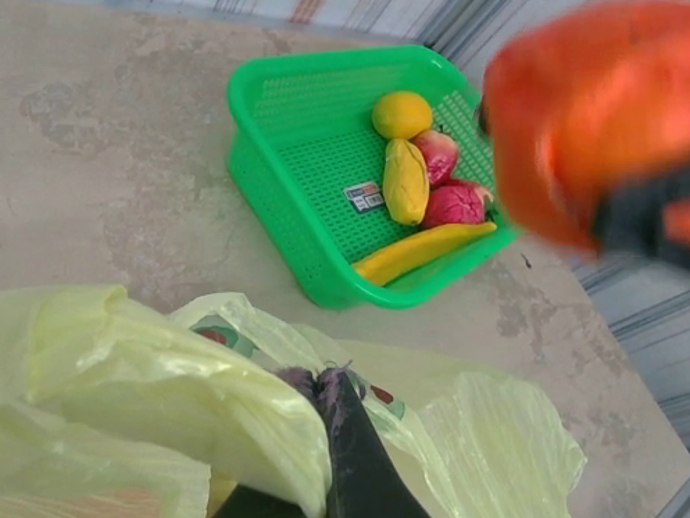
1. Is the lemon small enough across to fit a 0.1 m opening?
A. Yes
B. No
A. Yes
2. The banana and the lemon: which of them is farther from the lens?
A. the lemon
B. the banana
A. the lemon
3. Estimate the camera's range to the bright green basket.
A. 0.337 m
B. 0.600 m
B. 0.600 m
